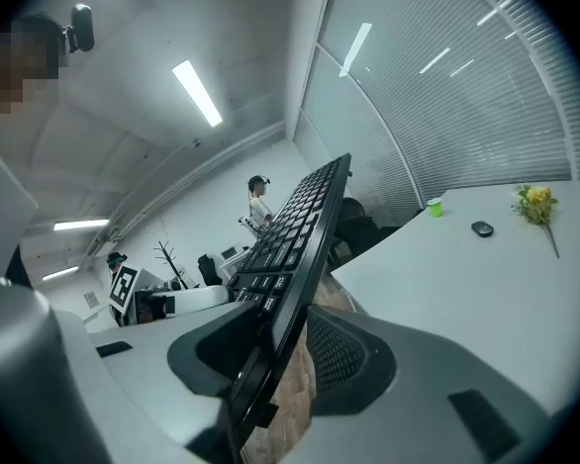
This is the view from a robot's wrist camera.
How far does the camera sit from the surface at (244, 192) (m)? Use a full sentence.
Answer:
The surface at (244, 192) sits 3.04 m from the camera.
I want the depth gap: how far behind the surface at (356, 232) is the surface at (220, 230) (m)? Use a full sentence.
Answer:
From the viewpoint, the surface at (220, 230) is farther than the surface at (356, 232) by approximately 2.17 m.
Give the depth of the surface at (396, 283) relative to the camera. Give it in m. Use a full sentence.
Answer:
From the lens, the surface at (396, 283) is about 0.40 m away.
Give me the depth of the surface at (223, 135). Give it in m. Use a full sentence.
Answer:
The depth at the surface at (223, 135) is 2.58 m.
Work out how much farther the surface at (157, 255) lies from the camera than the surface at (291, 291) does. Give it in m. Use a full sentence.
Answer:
From the viewpoint, the surface at (157, 255) is farther than the surface at (291, 291) by approximately 2.91 m.
